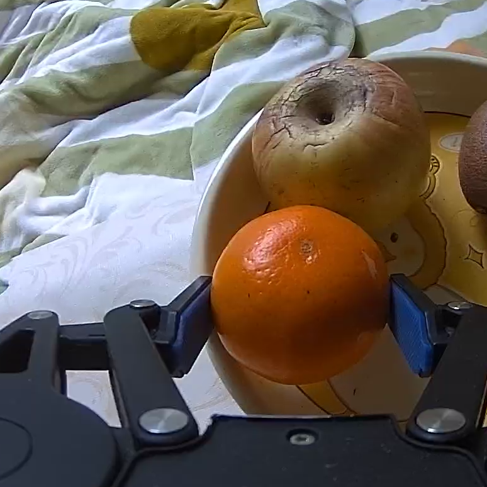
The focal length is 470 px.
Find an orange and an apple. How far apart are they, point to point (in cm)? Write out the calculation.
Orange: pixel (301, 289), depth ~ 11.9 cm
Apple: pixel (339, 141), depth ~ 16.3 cm
Gap across the image ~ 4.3 cm
Depth gap = 16.3 - 11.9 = 4.4 cm
Total distance = sqrt(gap across the image**2 + depth gap**2) = sqrt(4.3**2 + 4.4**2) = 6.2 cm
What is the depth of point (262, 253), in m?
0.13
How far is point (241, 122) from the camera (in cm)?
42.2
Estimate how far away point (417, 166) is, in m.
0.17
